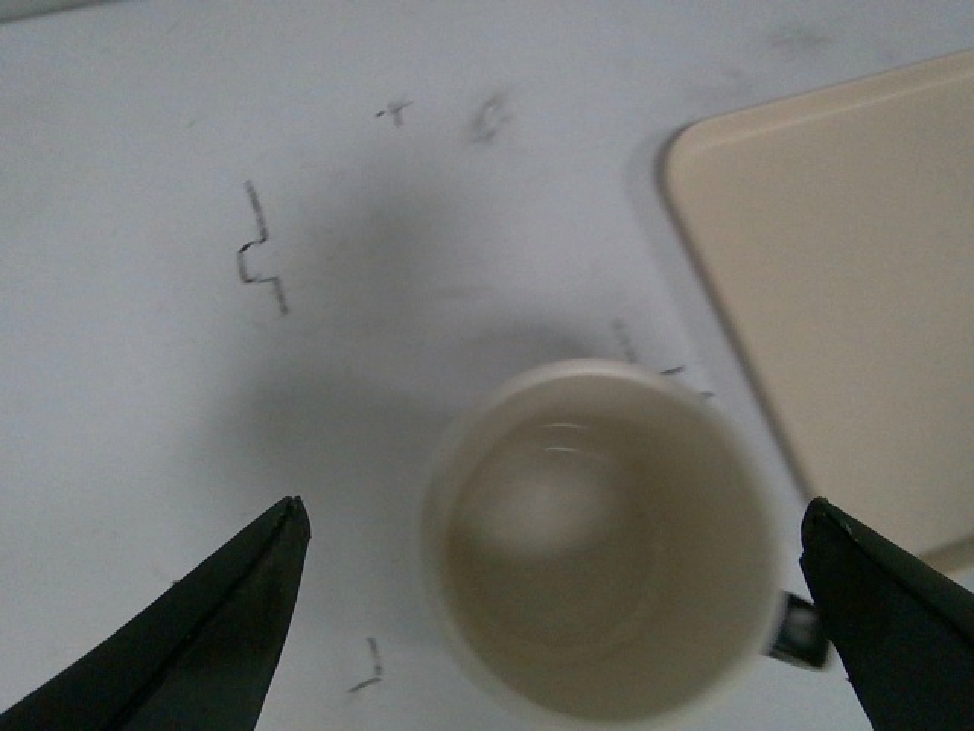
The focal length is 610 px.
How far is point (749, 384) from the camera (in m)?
0.26
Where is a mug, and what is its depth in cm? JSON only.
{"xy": [600, 536], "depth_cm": 23.3}
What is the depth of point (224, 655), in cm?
7.5
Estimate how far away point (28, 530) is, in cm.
22.9
